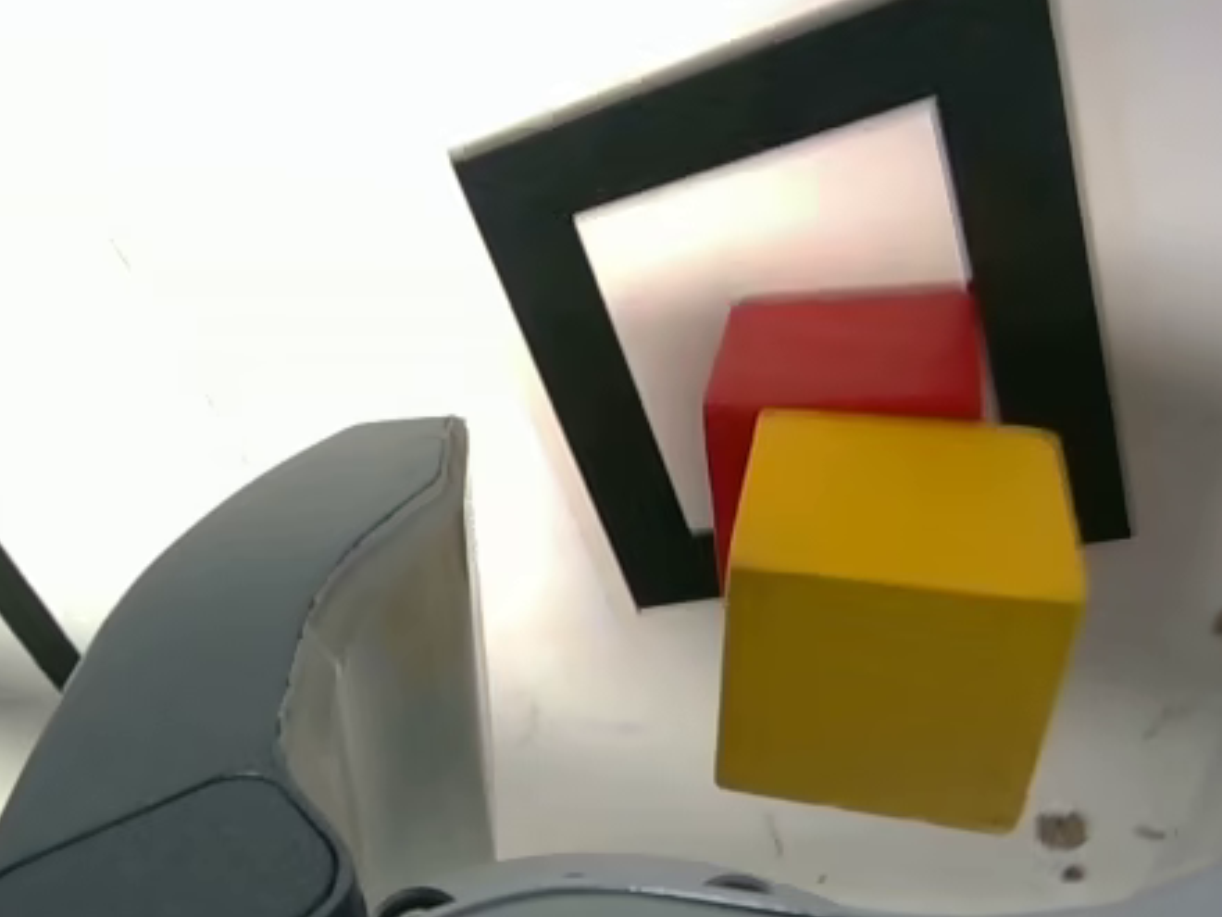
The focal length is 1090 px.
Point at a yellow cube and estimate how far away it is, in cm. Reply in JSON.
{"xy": [898, 607], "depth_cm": 13.1}
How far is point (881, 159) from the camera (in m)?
0.18
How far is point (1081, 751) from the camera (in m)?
0.23
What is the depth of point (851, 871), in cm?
27.2
